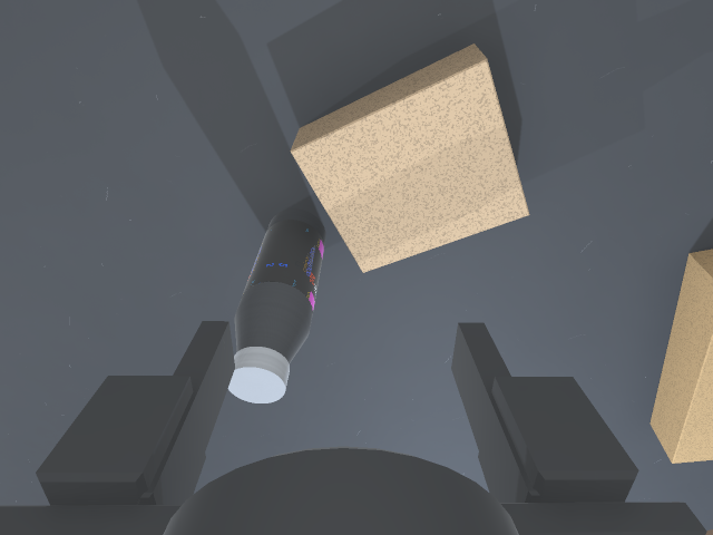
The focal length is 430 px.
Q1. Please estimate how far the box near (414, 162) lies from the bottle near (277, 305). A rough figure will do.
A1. About 111 mm.

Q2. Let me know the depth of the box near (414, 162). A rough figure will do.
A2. About 242 mm.

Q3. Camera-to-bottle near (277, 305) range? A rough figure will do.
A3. About 231 mm.

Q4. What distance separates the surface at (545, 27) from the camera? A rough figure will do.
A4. About 231 mm.

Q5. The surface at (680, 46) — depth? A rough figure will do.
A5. About 234 mm.

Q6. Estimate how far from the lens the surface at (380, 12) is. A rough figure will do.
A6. About 230 mm.

